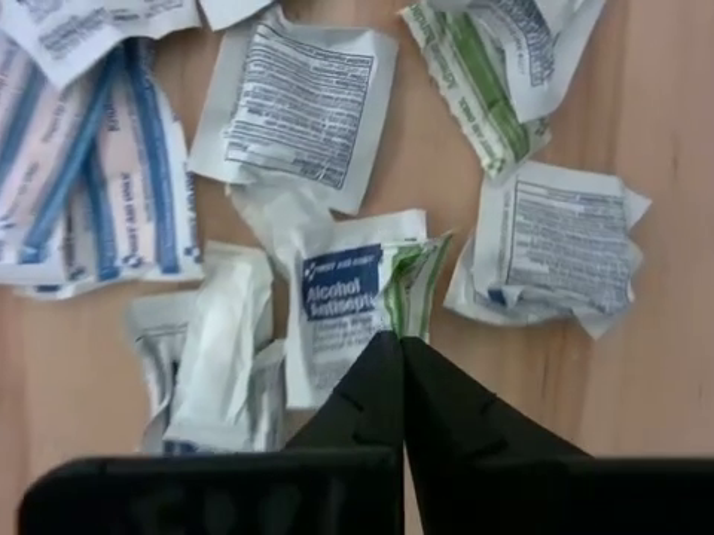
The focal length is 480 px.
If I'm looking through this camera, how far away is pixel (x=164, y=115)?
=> 128 mm
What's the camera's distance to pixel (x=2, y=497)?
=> 143 mm
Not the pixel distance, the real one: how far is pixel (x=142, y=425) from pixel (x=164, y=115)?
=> 89 mm
